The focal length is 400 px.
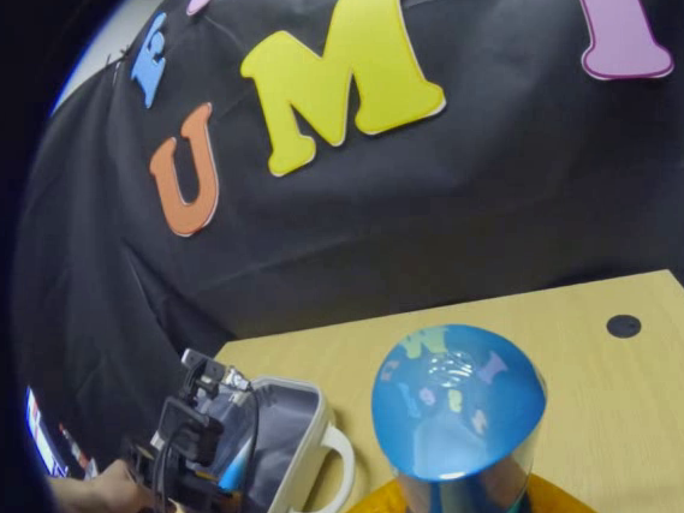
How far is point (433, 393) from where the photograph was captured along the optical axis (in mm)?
72

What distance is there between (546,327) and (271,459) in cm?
48.4

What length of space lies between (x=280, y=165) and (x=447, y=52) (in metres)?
0.400

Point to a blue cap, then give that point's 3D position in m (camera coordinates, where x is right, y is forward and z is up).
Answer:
(456, 400), at (0.021, 0.069, -0.031)

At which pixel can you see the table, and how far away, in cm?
(659,436), 27.9 cm

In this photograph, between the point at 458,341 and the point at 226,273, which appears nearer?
the point at 458,341

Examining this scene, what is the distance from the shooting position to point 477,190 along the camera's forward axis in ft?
2.036

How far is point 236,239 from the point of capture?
92.0cm

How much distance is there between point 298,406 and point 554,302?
475 millimetres

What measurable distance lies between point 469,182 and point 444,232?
4.67 inches

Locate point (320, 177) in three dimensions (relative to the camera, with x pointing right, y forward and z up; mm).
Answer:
(-47, 755, 174)

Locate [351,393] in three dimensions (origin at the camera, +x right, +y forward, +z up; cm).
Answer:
(1.0, 61.6, -25.1)

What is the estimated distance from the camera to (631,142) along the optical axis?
49.2 centimetres

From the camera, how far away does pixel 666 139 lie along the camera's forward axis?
46.9 cm

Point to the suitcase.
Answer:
(298, 449)

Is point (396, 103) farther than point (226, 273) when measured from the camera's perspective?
No

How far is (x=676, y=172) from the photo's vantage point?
483 millimetres

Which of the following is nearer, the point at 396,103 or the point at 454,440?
the point at 454,440

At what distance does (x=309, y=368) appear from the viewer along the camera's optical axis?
2.461 ft

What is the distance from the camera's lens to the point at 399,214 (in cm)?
70.3
